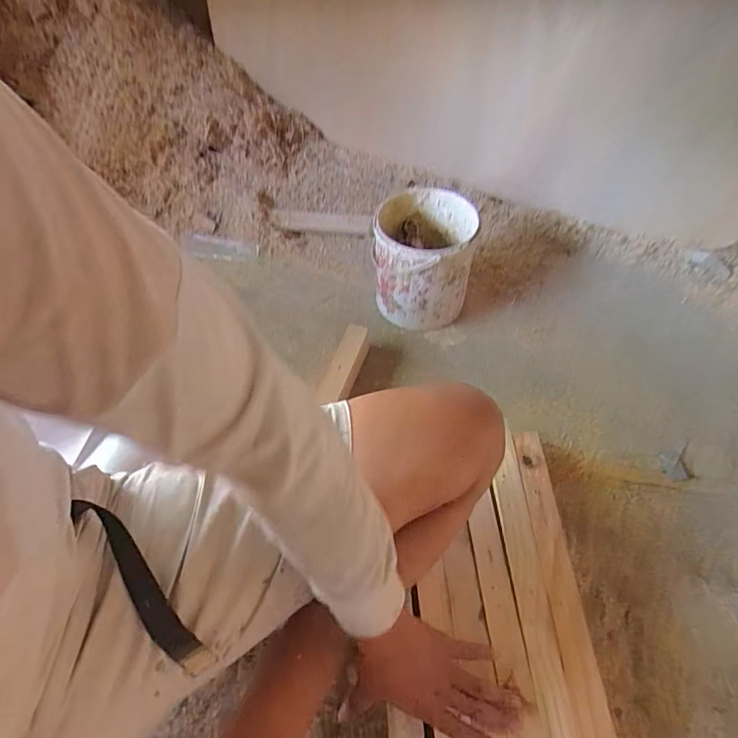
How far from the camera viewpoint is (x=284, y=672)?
47.7 cm

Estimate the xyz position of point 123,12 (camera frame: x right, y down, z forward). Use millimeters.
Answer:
(-592, -859, 1141)

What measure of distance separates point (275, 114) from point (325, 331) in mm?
581

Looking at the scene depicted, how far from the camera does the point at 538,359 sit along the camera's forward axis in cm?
85.3

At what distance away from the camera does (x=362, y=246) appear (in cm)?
105.4

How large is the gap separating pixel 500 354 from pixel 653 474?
308 millimetres

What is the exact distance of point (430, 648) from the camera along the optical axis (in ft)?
1.556

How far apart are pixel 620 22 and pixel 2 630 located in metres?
1.093

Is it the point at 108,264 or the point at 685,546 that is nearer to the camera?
the point at 108,264

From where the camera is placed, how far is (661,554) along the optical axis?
66.2 centimetres

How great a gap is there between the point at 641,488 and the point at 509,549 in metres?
0.262

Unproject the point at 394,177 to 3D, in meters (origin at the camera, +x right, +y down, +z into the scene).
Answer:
(0.063, -0.466, 1.155)

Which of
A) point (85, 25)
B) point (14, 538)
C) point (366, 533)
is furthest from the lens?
point (85, 25)

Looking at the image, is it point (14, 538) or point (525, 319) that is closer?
point (14, 538)

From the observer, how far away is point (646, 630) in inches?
23.86

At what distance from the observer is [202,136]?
3.579 ft

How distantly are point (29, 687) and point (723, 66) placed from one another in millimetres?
1204

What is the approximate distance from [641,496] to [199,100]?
3.984ft

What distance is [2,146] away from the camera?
0.489 feet

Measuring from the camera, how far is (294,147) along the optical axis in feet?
3.776

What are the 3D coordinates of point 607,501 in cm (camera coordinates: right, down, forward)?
(35.6, 19.9, 70.7)

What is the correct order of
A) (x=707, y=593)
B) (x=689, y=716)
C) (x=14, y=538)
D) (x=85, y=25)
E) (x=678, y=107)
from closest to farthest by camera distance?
1. (x=14, y=538)
2. (x=689, y=716)
3. (x=707, y=593)
4. (x=678, y=107)
5. (x=85, y=25)

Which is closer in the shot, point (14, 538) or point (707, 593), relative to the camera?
point (14, 538)
